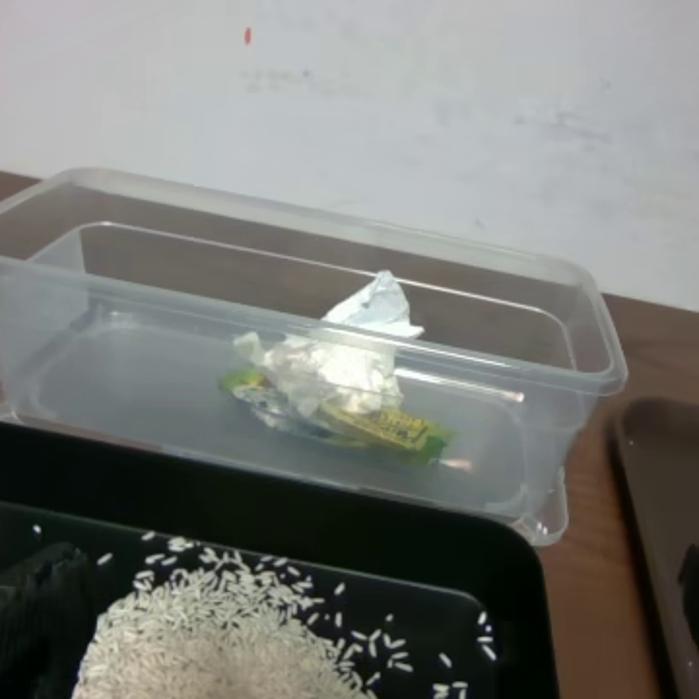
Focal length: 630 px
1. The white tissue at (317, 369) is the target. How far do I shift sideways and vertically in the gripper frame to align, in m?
Left: 0.030 metres / down: 0.060 metres.
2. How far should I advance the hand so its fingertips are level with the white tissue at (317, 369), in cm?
~18.0 centimetres.
